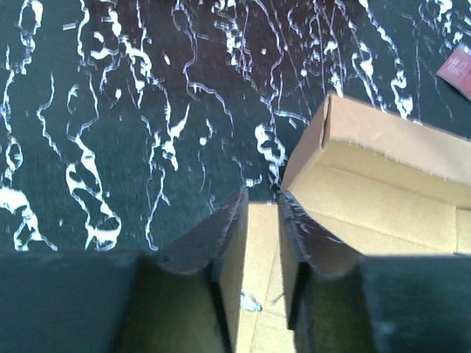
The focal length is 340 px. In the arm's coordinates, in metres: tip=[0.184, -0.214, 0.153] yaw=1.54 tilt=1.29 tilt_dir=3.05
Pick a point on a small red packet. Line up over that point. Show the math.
Small red packet: at (463, 71)
Where the gripper would land: (225, 247)
Error right in the picture ≈ 0.279 m
Error up in the picture ≈ 0.223 m
Picture right, in the arm's axes = (cos(yaw), sin(yaw)) = (cos(1.54), sin(1.54)) = (0.031, 1.000)
Picture up, in the arm's axes = (-sin(yaw), cos(yaw)) = (-1.000, 0.031)
Move = error right * picture right + error up * picture up = 0.279 * (0.031, 1.000) + 0.223 * (-1.000, 0.031) = (-0.214, 0.286) m
New position = tip + move = (0.184, -0.214) + (-0.214, 0.286) = (-0.030, 0.072) m
Distance to move = sqrt((-0.214)^2 + 0.286^2) = 0.357 m
Lined up before moving (within 0.02 m)? 0.357 >= 0.02, so no
